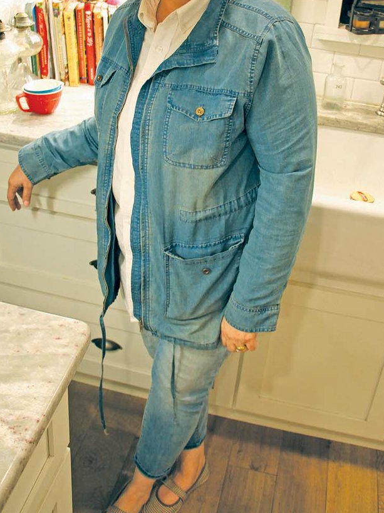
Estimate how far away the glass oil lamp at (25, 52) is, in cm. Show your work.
Endpoints: (24, 12), (21, 90)
Physical size ≈ 25.5 cm
Size in the image = √((24 - 21)² + (90 - 12)²) = 78 px
Focal length ≈ 620 px
Distance = focal length × physical size / size in the image = 620 × 25.5 / 78 = 202.7 cm
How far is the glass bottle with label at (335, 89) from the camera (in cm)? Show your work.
Endpoints: (338, 63), (331, 110)
Physical size ≈ 15.8 cm
Size in the image = √((338 - 331)² + (110 - 63)²) = 48 px
Distance = focal length × physical size / size in the image = 620 × 15.8 / 48 = 204.1 cm
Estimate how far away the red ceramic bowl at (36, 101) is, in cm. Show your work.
Endpoints: (15, 99), (61, 97)
Physical size ≈ 14.4 cm
Size in the image = √((61 - 15)² + (99 - 97)²) = 46 px
Distance = focal length × physical size / size in the image = 620 × 14.4 / 46 = 194.1 cm
